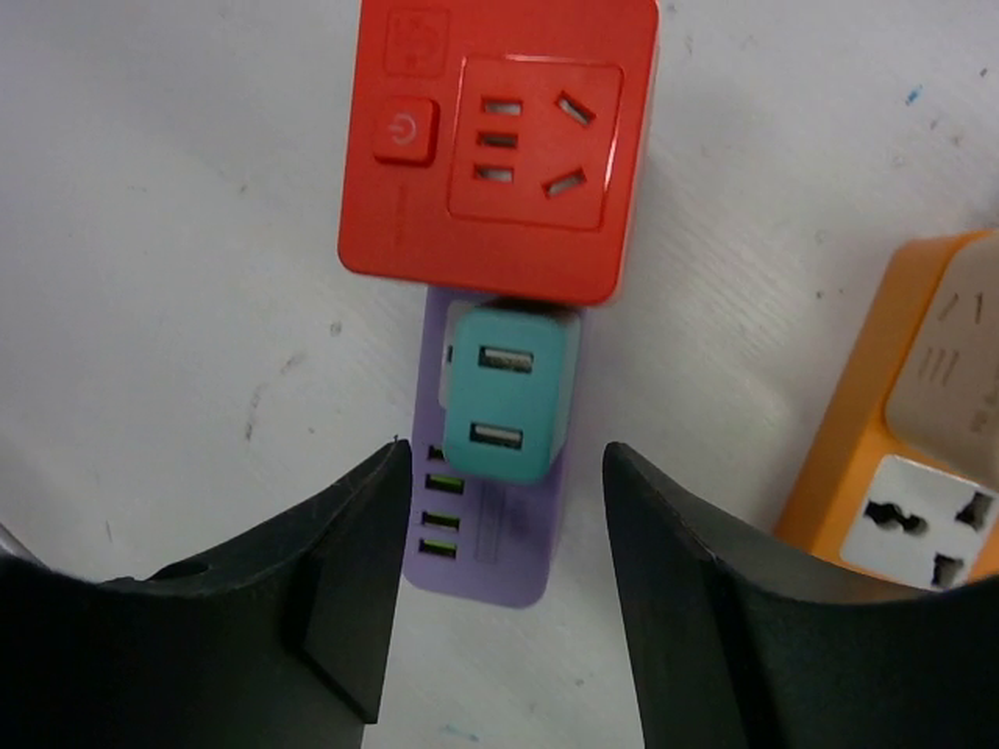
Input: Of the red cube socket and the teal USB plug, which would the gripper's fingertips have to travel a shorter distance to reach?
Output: The teal USB plug.
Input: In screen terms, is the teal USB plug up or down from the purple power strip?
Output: Up.
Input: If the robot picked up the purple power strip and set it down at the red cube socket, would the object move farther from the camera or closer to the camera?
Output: Closer.
